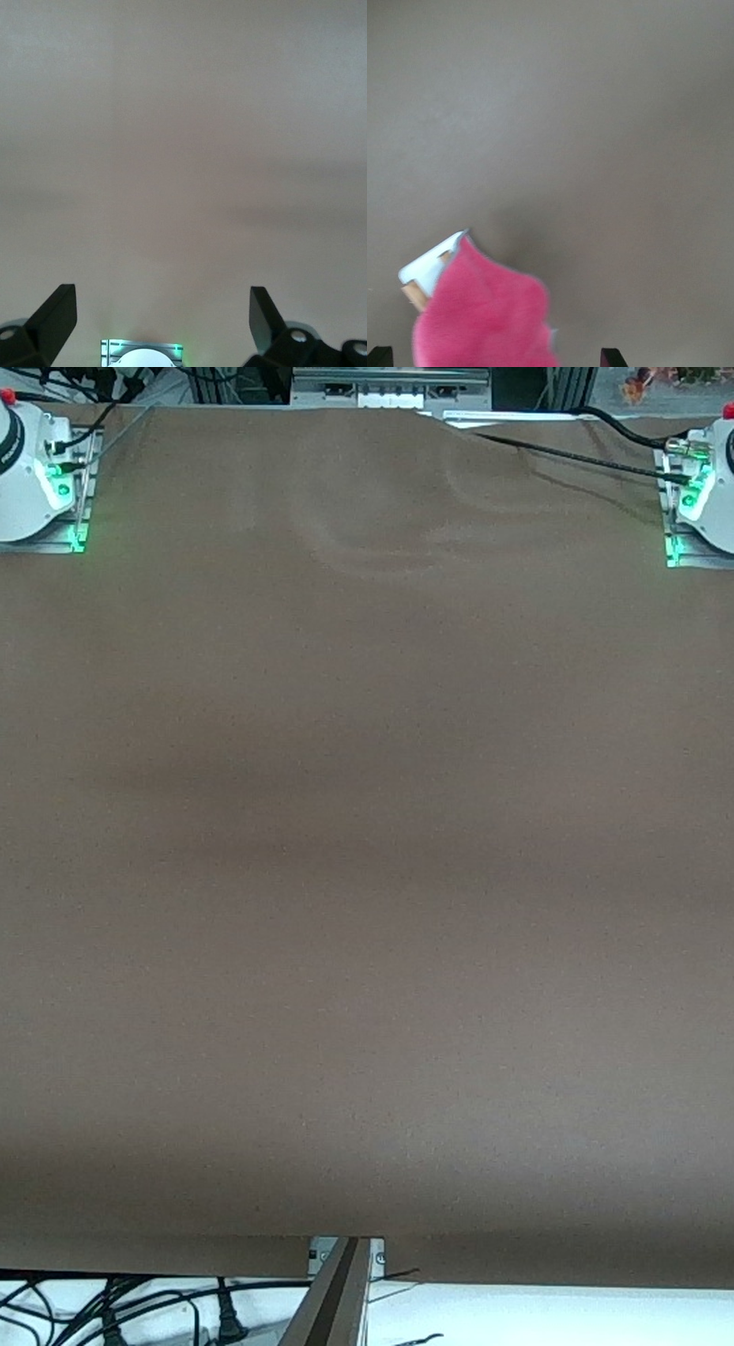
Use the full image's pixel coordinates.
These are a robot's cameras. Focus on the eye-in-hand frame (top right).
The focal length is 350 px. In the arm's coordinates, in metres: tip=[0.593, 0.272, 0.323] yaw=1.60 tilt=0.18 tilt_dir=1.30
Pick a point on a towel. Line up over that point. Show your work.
Towel: at (487, 362)
Spot straight below the gripper: (474, 235)
Error right in the picture ≈ 0.004 m
Error up in the picture ≈ -0.106 m
Picture right, in the arm's axes = (cos(yaw), sin(yaw)) = (cos(1.60), sin(1.60)) = (-0.029, 1.000)
Picture up, in the arm's axes = (-sin(yaw), cos(yaw)) = (-1.000, -0.029)
Move = error right * picture right + error up * picture up = 0.004 * (-0.029, 1.000) + (-0.106) * (-1.000, -0.029) = (0.106, 0.007) m
Goal = tip + move = (0.593, 0.272) + (0.106, 0.007) = (0.699, 0.279) m
Distance to move = sqrt(0.106^2 + 0.007^2) = 0.106 m
Lined up to begin with (within 0.02 m)? 0.106 >= 0.02, so no
